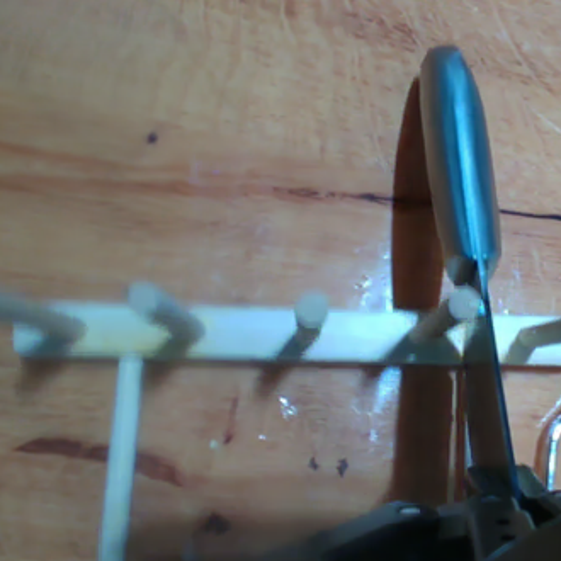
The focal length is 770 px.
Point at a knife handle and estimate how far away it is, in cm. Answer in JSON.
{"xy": [451, 104], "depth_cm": 23.1}
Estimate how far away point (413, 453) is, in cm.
30.2
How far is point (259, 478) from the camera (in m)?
0.297
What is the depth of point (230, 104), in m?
0.317
